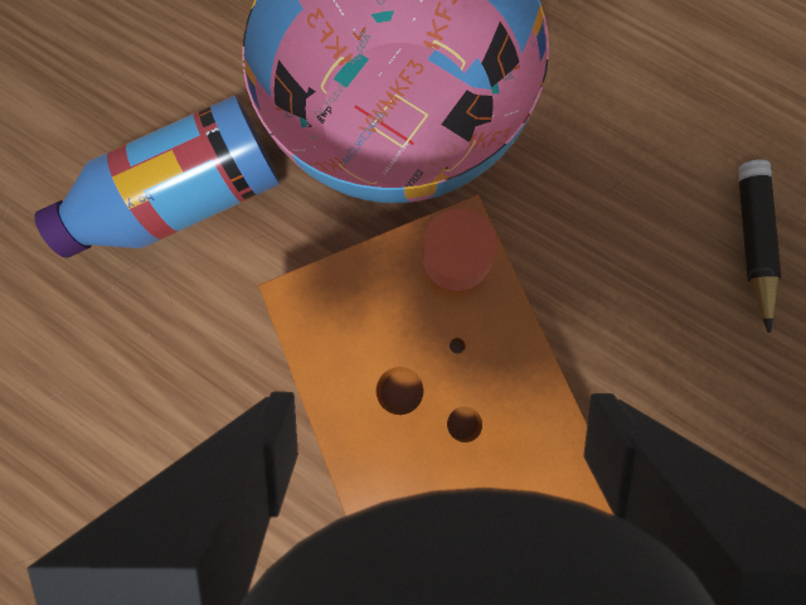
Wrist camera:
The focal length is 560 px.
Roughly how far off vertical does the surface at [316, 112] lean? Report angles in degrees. 44
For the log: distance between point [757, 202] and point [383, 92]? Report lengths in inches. 9
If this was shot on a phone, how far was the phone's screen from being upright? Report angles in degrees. 79
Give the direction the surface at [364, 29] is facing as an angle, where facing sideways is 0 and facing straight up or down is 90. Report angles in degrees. 41
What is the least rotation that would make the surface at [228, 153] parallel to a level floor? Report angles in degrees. 29
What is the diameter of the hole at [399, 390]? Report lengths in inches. 1
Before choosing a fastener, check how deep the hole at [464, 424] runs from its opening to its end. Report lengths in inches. 1
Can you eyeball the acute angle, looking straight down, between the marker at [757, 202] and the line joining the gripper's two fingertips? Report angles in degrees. 89
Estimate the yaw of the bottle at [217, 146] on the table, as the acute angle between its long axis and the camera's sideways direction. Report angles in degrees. 26
